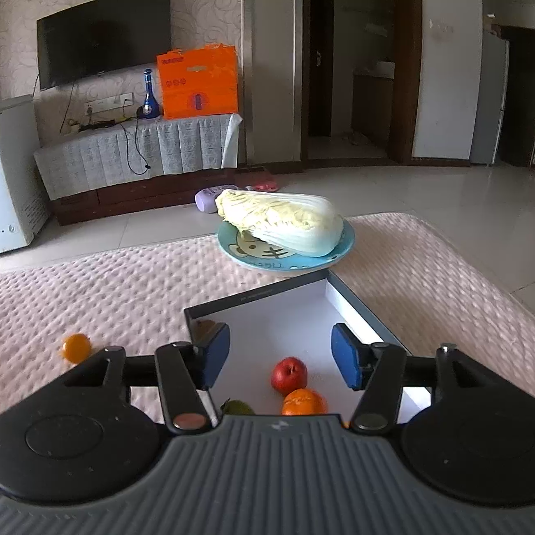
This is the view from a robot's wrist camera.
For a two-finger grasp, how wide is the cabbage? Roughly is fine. 75 mm
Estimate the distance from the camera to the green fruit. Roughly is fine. 230 mm
